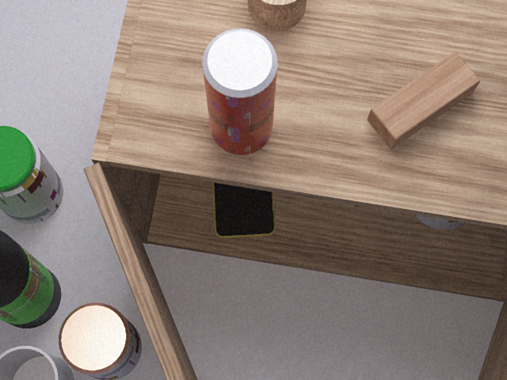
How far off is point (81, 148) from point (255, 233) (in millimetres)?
243

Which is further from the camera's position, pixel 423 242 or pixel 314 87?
pixel 423 242

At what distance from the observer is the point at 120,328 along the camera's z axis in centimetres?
87.9

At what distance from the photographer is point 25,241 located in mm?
1017

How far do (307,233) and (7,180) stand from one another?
34.9cm

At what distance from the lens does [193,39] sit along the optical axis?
0.748 meters

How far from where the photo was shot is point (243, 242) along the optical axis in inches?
39.58

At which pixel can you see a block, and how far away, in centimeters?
[423,100], 70.4 centimeters

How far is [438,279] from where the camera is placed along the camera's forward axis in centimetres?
99.4

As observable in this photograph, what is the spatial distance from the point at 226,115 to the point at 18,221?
47.0 centimetres

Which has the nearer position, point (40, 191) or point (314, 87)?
point (314, 87)

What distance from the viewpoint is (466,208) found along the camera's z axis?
0.706m

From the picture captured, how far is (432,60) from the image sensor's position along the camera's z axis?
2.439 feet

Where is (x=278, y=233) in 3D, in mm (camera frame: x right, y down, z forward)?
(30, 52, 1009)

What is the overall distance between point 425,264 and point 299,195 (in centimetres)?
33.5

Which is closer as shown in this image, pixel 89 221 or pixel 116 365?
pixel 116 365

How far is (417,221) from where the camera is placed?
101.4 centimetres

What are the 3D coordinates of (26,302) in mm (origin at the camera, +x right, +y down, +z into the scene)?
(-235, 117, 881)
